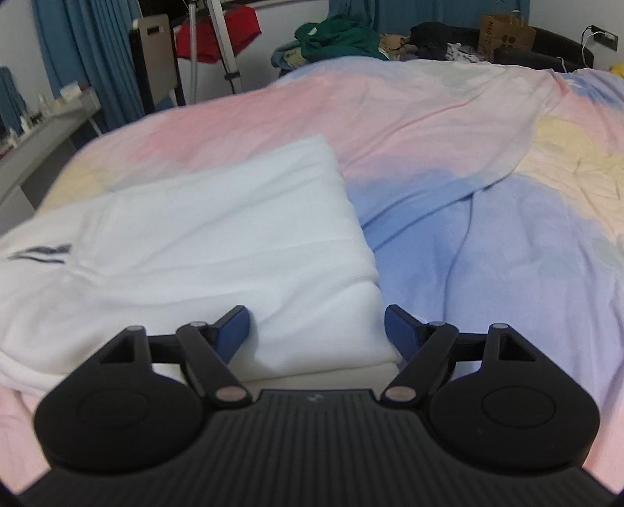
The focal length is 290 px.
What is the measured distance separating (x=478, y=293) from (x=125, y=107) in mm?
2155

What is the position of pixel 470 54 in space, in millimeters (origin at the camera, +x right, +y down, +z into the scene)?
(822, -1029, 1157)

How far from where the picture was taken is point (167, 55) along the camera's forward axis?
0.893m

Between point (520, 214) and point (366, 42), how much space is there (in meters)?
1.223

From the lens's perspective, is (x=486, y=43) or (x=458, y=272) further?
(x=486, y=43)

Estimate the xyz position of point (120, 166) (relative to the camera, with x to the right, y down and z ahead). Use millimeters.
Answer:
(-334, -133, 398)

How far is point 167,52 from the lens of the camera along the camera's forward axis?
89.4 cm

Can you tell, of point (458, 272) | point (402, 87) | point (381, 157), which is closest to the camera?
point (458, 272)

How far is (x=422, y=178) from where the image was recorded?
0.259 metres

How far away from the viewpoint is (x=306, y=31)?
1097 mm

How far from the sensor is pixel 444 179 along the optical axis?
0.253 metres

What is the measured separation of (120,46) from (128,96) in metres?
0.368

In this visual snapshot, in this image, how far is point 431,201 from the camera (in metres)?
0.235

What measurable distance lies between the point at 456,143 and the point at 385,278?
0.213 m

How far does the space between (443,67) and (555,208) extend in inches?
16.77

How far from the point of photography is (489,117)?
1.152 ft

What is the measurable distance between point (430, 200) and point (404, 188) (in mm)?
27

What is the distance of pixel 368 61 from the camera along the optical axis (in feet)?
1.530

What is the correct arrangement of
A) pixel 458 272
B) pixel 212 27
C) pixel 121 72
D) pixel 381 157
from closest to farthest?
1. pixel 458 272
2. pixel 381 157
3. pixel 212 27
4. pixel 121 72

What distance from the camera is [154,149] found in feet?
1.305

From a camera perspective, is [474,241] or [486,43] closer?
[474,241]

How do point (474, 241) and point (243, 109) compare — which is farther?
point (243, 109)

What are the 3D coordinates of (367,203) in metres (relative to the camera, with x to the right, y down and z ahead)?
(0.043, -0.036, 0.247)
